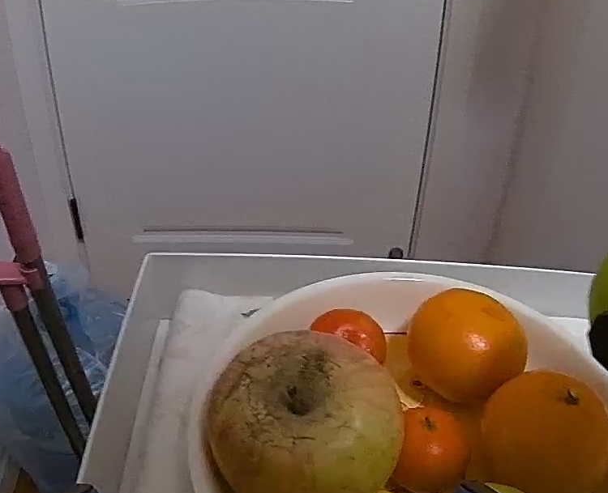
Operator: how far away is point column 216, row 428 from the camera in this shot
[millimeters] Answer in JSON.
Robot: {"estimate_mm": 202}
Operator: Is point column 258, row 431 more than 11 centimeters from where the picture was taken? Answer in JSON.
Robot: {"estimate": true}
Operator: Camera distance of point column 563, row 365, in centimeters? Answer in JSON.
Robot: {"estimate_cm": 27.7}
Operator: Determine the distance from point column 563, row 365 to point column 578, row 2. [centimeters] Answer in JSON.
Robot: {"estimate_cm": 85.4}
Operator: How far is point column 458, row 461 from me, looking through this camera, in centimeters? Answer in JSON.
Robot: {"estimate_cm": 22.6}
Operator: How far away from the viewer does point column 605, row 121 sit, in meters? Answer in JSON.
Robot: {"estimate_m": 0.836}
